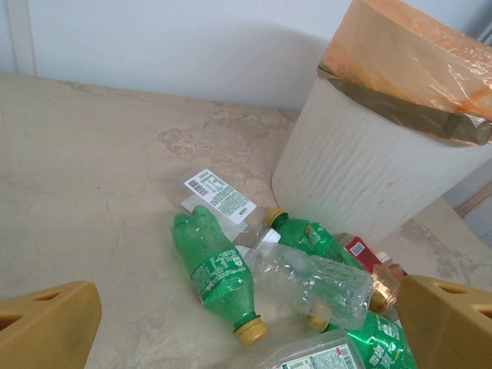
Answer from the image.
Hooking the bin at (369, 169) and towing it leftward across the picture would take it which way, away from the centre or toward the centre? toward the centre
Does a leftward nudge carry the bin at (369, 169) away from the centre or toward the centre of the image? toward the centre
